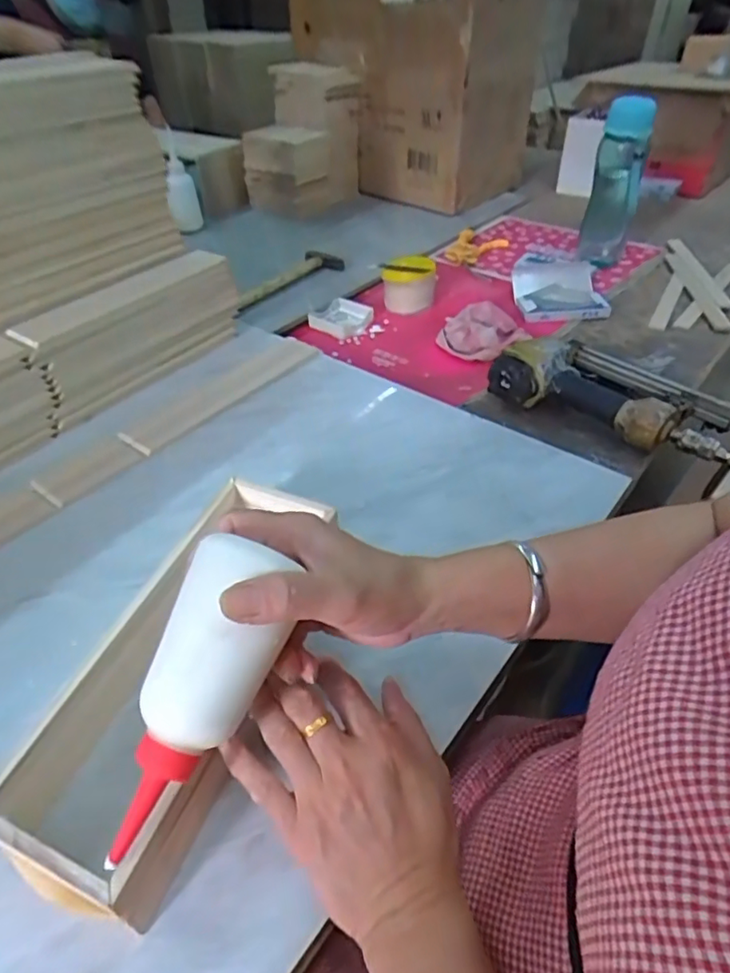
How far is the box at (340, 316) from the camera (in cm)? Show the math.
Edge pixels: (307, 317), (373, 317)
Real size: about 10.0 cm
Size in the image = 373 - 307 = 66 px
Focal length: about 570 px
Distance from the camera = focal length * real size / size in the image = 570 * 10.0 / 66 = 86.4 cm
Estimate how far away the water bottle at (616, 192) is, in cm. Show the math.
Edge pixels: (635, 95), (597, 267)
Real size: about 28.3 cm
Size in the image = sqrt((635 - 597)^2 + (267 - 95)^2) = 176 px
Distance from the camera = focal length * real size / size in the image = 570 * 28.3 / 176 = 91.7 cm
